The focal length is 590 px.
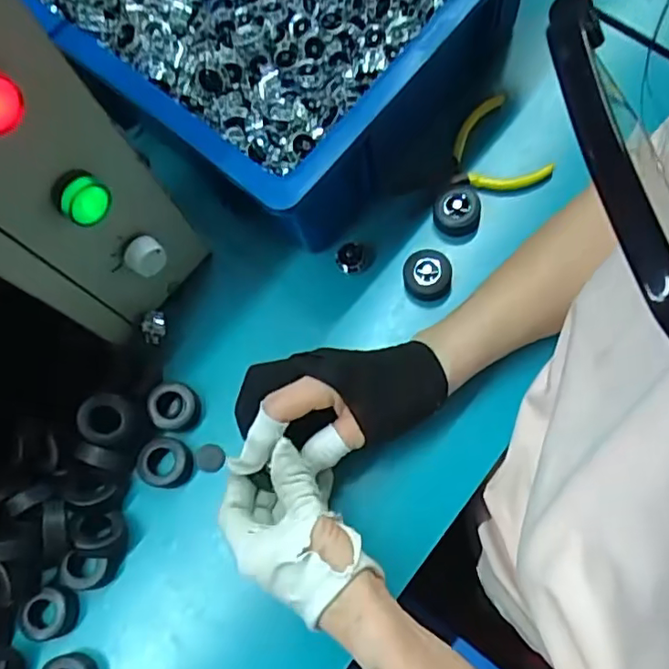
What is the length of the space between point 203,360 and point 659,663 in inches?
14.92

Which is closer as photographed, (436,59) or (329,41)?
(436,59)

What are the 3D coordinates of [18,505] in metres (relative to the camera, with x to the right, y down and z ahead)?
(-0.218, 0.121, 0.424)

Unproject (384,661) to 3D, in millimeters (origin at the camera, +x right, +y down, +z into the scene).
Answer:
(29, 189, 315)

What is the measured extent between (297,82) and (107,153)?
0.204m

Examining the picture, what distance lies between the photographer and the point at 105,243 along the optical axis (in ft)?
1.378

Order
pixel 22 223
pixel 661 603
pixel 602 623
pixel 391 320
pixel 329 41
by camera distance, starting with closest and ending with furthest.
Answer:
pixel 661 603 → pixel 602 623 → pixel 22 223 → pixel 391 320 → pixel 329 41

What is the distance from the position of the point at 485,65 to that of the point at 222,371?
0.334 metres

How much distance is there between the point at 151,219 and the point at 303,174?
115 millimetres

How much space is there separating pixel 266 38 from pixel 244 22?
31 mm

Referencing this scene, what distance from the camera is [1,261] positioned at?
367 mm

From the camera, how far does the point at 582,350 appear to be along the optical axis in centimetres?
34.6

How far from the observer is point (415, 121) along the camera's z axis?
47.3 centimetres

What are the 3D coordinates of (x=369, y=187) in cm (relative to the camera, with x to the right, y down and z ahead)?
(3.0, -11.2, 48.3)

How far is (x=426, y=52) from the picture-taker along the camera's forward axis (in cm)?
41.5

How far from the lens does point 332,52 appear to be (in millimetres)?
535

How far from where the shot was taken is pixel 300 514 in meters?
0.357

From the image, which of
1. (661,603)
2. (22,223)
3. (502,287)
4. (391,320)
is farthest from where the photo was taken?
(391,320)

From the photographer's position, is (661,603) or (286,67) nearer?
(661,603)

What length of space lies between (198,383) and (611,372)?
30.9 cm

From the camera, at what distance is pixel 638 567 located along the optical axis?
0.240 metres

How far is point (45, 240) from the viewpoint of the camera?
1.247 ft

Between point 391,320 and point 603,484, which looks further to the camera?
point 391,320
